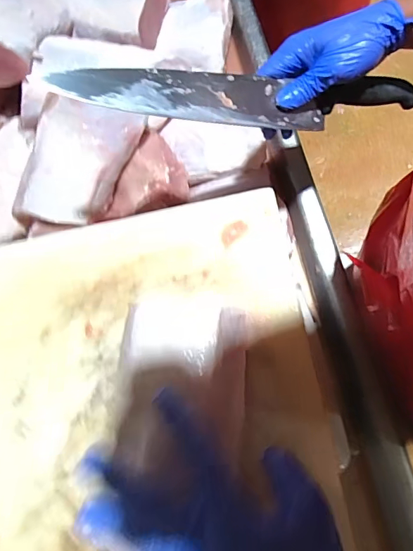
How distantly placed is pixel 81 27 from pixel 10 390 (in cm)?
44.9

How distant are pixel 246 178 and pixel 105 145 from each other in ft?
0.59

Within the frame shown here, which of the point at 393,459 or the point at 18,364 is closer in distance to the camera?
the point at 18,364

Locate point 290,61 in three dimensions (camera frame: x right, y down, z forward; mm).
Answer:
(76, -195, 365)

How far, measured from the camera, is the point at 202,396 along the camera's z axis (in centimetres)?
36.6

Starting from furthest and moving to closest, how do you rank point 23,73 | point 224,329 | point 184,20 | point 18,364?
1. point 184,20
2. point 23,73
3. point 18,364
4. point 224,329

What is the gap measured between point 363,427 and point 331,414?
53mm

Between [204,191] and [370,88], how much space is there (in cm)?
25.0

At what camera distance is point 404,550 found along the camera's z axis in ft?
1.76

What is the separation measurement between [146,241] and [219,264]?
0.246 feet

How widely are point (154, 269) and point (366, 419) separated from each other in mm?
308

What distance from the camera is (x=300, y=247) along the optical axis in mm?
574

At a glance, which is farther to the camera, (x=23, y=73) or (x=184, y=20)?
(x=184, y=20)

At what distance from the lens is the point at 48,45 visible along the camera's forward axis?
21.25 inches

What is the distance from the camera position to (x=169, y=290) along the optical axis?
44.3 cm

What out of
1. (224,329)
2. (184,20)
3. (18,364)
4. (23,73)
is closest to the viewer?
(224,329)

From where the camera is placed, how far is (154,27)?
60.5 cm

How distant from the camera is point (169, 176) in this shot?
22.12 inches

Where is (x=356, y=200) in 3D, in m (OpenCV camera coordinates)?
(0.497, -0.259, 1.411)

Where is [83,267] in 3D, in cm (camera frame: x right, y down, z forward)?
(-11.2, -1.8, 45.8)

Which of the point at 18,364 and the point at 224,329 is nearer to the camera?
the point at 224,329

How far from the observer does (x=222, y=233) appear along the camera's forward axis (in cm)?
43.3

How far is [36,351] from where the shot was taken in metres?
0.46
